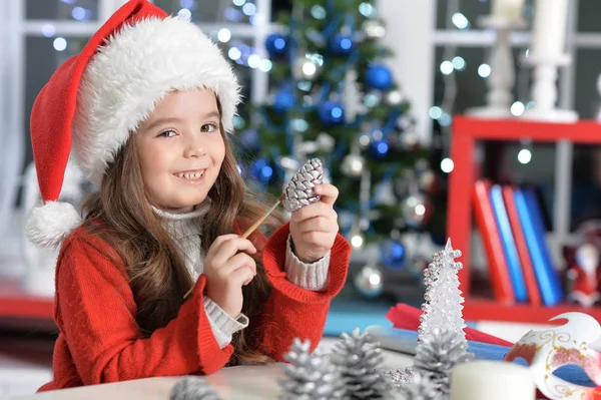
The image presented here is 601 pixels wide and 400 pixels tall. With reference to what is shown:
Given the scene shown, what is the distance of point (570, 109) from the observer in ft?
9.38

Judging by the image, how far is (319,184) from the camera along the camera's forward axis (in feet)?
3.44

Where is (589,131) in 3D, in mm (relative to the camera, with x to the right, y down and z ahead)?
(800, -189, 2289)

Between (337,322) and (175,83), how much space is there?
1350 millimetres

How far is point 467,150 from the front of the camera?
7.64 ft

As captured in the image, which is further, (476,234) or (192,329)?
(476,234)

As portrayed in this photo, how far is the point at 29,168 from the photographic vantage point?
294 cm

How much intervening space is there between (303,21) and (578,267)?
114 centimetres

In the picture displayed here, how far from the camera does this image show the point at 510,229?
7.73ft

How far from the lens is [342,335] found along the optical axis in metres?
0.75

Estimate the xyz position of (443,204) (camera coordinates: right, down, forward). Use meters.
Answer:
(0.47, 0.01, 2.71)

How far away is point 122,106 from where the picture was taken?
4.00 feet

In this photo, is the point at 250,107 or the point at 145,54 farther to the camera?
the point at 250,107

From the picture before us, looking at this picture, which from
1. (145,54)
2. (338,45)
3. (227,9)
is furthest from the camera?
(227,9)

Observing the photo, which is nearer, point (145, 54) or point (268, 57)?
point (145, 54)

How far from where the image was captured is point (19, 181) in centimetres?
312

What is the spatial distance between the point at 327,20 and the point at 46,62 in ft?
3.81

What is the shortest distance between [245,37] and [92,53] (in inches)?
74.1

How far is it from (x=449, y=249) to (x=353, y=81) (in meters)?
1.81

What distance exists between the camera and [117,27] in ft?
4.23

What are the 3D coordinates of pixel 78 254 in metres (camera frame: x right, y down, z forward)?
(-0.31, 0.08, 1.15)

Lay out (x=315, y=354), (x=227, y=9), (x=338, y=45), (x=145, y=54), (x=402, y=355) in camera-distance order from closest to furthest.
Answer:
(x=315, y=354) → (x=402, y=355) → (x=145, y=54) → (x=338, y=45) → (x=227, y=9)

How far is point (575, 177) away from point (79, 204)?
1951mm
